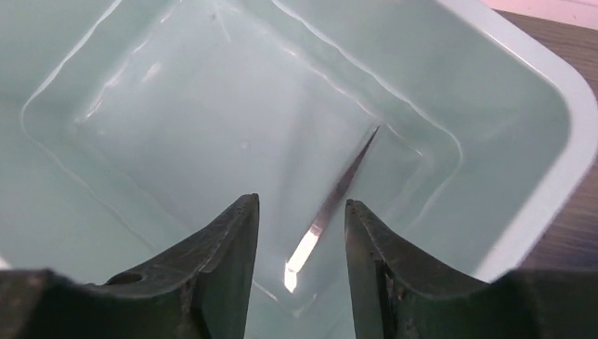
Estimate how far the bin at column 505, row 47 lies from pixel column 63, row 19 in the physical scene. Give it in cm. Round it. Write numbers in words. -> twenty-five centimetres
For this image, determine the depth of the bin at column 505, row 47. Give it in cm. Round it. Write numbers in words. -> sixteen centimetres
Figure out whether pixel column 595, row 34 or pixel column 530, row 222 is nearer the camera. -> pixel column 530, row 222
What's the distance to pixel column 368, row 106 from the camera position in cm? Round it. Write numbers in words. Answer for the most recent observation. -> thirty centimetres
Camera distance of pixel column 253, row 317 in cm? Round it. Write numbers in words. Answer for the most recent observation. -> thirty centimetres
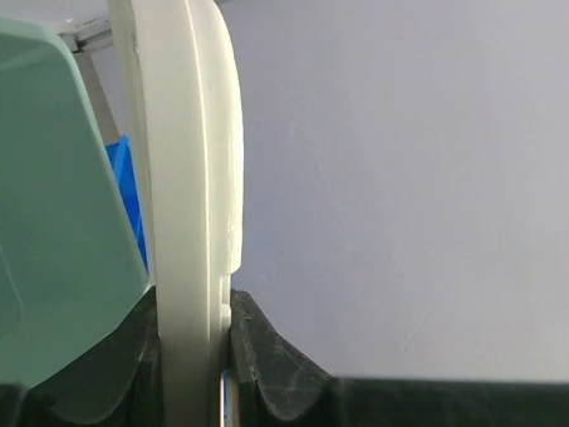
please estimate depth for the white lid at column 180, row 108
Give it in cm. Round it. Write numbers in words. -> nine centimetres
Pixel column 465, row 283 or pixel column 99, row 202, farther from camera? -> pixel column 465, row 283
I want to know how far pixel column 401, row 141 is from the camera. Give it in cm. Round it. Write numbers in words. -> seventy-nine centimetres
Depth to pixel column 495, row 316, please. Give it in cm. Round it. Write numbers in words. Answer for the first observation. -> four centimetres
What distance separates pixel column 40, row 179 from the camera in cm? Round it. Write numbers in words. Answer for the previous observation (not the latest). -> twenty-four centimetres
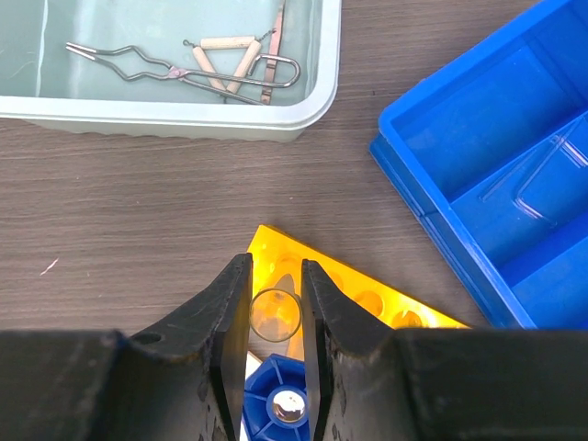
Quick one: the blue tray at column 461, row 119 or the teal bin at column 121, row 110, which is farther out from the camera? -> the blue tray
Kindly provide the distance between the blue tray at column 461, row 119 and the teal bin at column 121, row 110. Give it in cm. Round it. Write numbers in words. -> thirty-one centimetres
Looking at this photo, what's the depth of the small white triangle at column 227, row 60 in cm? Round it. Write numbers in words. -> forty centimetres
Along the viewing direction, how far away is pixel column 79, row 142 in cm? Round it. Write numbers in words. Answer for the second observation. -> thirty-seven centimetres
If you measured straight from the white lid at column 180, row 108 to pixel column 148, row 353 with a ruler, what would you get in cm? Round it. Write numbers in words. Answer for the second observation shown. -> four centimetres
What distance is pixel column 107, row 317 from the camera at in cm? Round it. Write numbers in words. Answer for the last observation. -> thirty-nine centimetres
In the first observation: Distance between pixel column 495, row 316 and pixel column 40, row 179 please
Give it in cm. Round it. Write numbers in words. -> twenty-seven centimetres
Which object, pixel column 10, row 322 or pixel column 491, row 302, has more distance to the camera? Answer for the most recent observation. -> pixel column 10, row 322
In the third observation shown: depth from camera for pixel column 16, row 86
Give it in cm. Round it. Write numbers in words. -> thirty-four centimetres
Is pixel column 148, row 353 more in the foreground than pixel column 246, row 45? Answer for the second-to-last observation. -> yes
